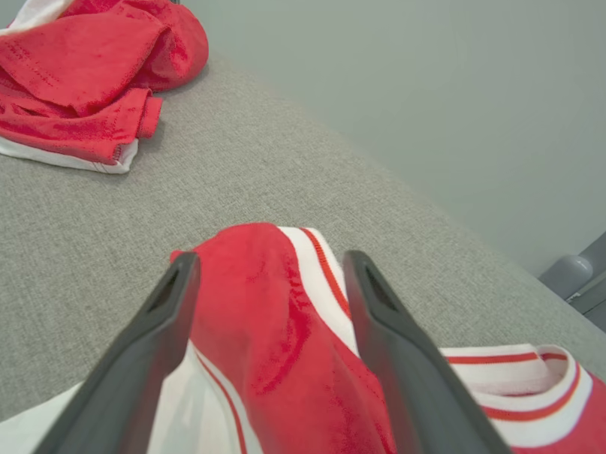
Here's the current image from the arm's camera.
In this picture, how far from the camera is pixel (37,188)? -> around 19.4 cm
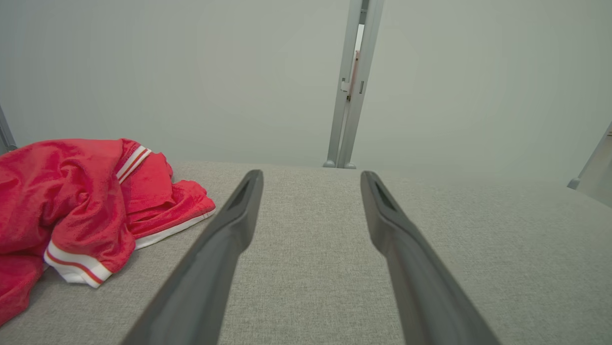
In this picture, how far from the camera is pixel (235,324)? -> around 20.6 cm
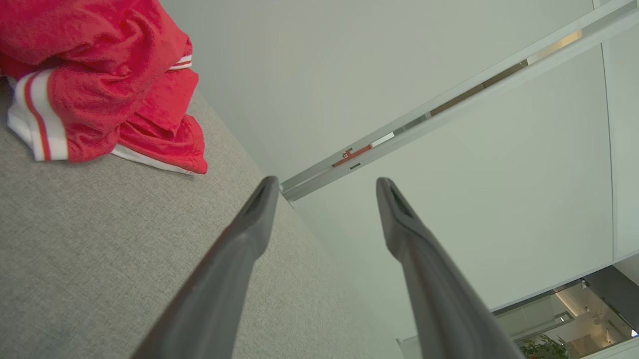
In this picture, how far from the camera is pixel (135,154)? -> around 21.8 cm
